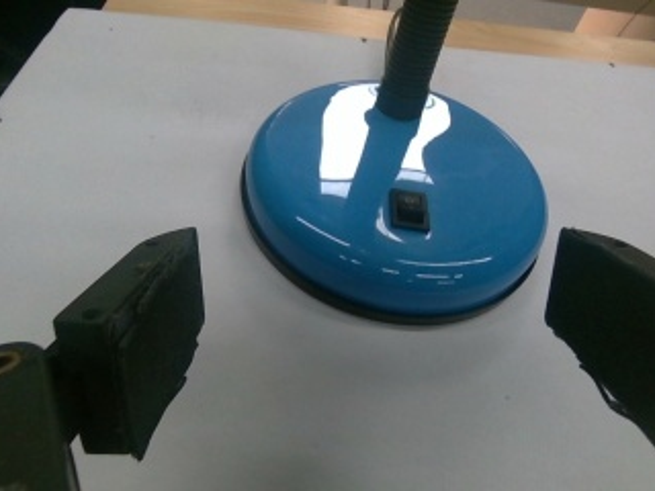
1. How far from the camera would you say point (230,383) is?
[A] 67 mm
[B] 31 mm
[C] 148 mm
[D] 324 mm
[C] 148 mm
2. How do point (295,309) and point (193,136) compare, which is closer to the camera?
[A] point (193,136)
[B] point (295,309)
[B] point (295,309)
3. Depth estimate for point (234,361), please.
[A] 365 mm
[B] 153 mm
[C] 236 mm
[B] 153 mm
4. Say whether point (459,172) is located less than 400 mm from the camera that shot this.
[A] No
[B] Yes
[B] Yes
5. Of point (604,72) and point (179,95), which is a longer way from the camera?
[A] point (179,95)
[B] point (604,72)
[B] point (604,72)
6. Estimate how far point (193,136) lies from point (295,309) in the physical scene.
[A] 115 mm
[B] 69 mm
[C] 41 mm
[A] 115 mm
